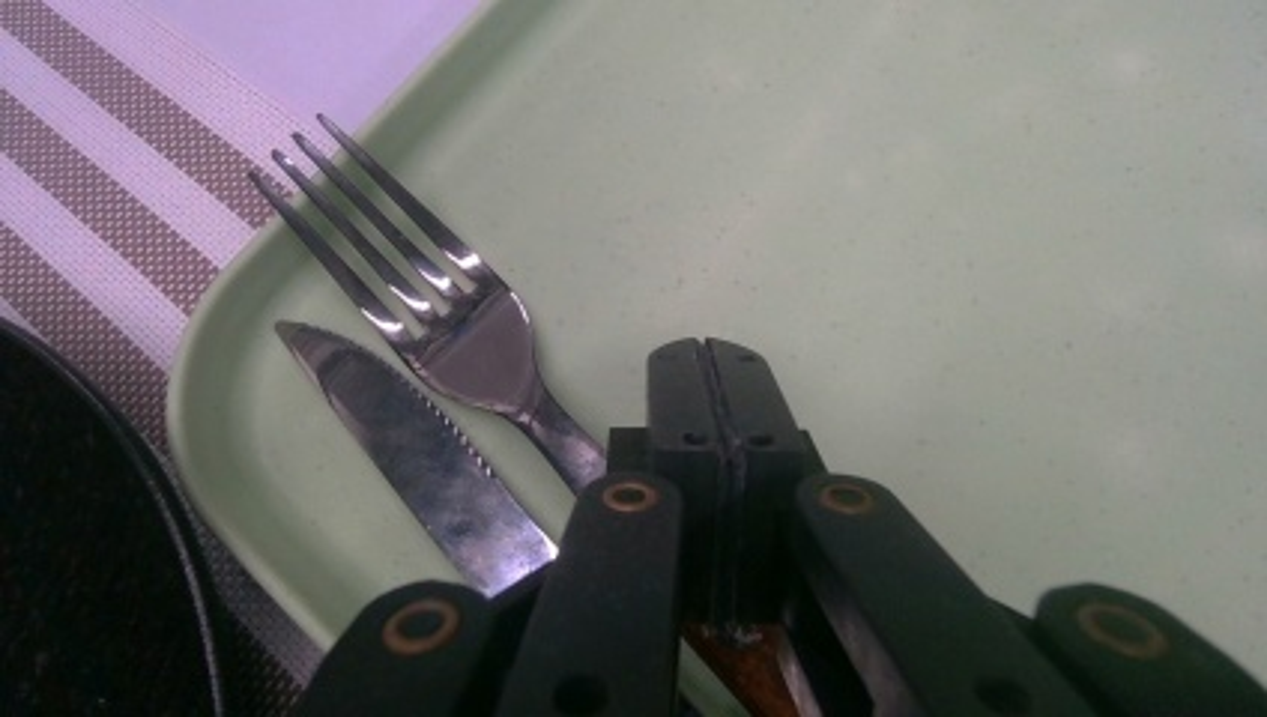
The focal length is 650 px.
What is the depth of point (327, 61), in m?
0.153
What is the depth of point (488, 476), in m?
0.116
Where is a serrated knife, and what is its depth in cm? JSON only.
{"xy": [491, 539], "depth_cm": 11.2}
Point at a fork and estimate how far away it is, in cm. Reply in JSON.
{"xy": [467, 354], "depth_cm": 12.3}
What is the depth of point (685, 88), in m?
0.137
